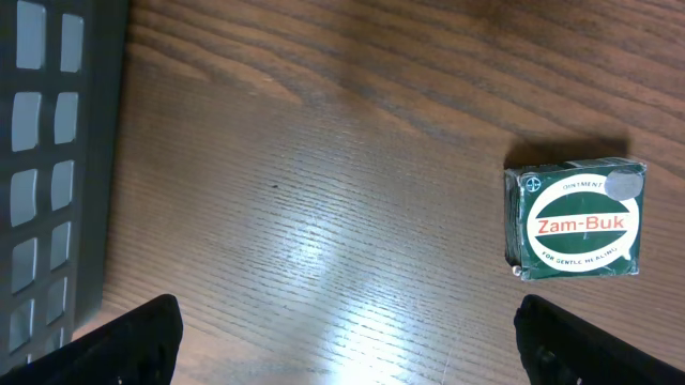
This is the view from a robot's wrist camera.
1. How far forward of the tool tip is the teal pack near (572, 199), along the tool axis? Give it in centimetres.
About 9.3 cm along the axis.
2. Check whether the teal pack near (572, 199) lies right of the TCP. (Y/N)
Y.
